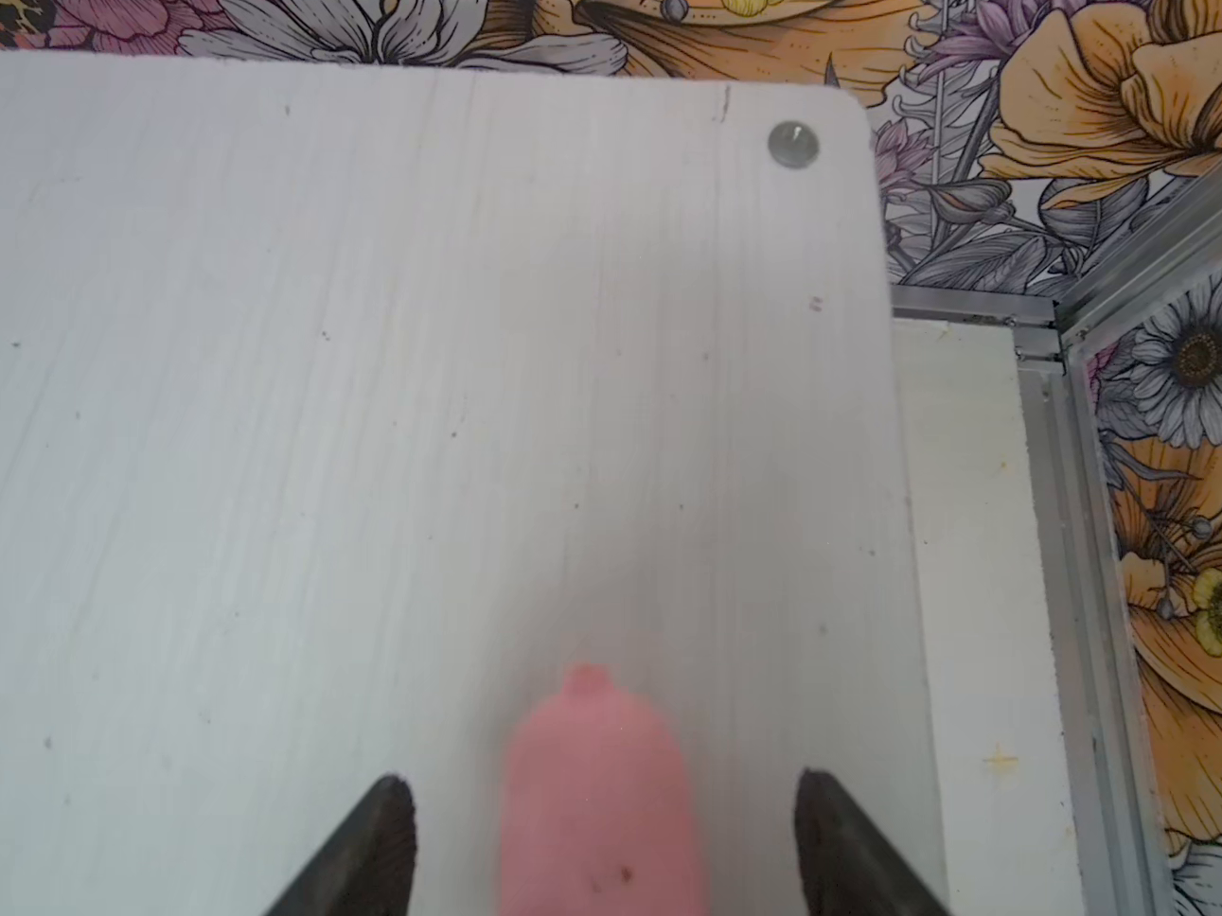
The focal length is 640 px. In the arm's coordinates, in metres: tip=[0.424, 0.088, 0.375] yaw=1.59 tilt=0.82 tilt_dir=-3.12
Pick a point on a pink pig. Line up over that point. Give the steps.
Pink pig: at (605, 892)
Where the gripper would land: (595, 810)
Error right in the image: about 0.001 m
Error up in the image: about -0.007 m
Image right, in the arm's axes = (cos(yaw), sin(yaw)) = (cos(1.59), sin(1.59)) = (-0.019, 1.000)
Image up, in the arm's axes = (-sin(yaw), cos(yaw)) = (-1.000, -0.019)
Move = error right * image right + error up * image up = 0.001 * (-0.019, 1.000) + (-0.007) * (-1.000, -0.019) = (0.007, 0.001) m
New position = tip + move = (0.424, 0.088) + (0.007, 0.001) = (0.431, 0.089) m
Length of the move = sqrt(0.007^2 + 0.001^2) = 0.007 m
Lined up already (within 0.02 m)? 0.007 < 0.02, so yes
